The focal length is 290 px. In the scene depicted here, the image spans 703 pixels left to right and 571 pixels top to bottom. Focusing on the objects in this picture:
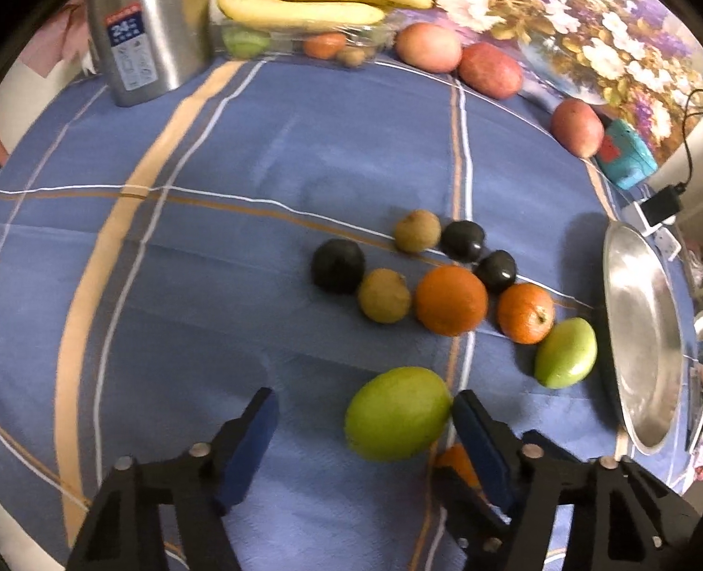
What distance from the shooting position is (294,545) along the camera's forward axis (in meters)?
0.097

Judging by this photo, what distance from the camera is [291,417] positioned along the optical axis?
0.405 ft

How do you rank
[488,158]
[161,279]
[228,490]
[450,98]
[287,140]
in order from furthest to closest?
[450,98] → [488,158] → [287,140] → [161,279] → [228,490]

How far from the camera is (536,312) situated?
0.135m

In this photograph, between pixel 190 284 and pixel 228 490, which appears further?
pixel 190 284

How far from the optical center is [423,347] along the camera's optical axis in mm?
145

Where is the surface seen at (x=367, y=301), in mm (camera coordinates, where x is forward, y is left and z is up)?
(134, -7, -8)

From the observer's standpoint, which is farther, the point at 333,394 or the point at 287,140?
the point at 287,140

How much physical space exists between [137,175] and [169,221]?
0.204 ft

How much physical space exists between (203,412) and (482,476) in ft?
0.407

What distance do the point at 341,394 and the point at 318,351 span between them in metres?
0.024

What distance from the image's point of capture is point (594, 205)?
22.5 cm

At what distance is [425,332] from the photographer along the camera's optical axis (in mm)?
148

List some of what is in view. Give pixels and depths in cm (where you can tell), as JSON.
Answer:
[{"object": "steel jug", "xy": [141, 35]}, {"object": "teal box", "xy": [627, 157]}, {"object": "green mango", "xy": [398, 414], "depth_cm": 9.6}]

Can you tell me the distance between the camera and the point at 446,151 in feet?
0.655

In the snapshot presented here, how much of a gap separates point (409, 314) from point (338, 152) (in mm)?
117

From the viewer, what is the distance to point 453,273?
0.132m

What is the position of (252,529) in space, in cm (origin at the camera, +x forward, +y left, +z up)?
(9.8, 5.1, -11.8)
